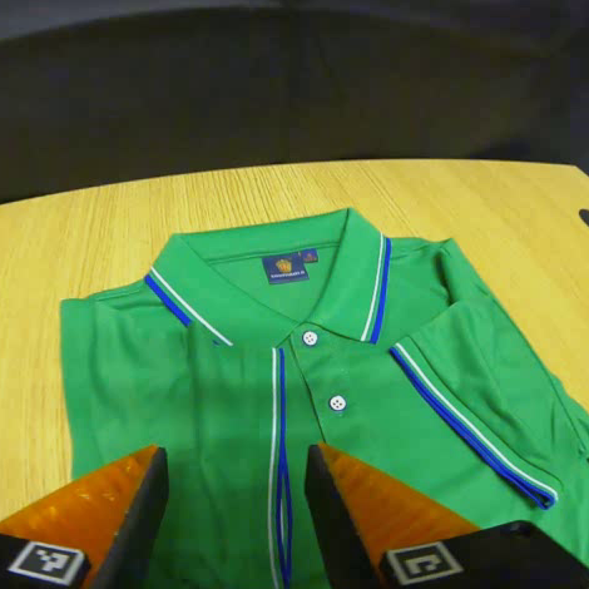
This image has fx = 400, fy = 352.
In this image, the depth of the collar is roughly 10 inches.
Along the camera's viewing axis, the green polo shirt is 9 inches out.
The estimated distance from the collar located at 184,280 to the green polo shirt located at 307,330 is 3 inches.
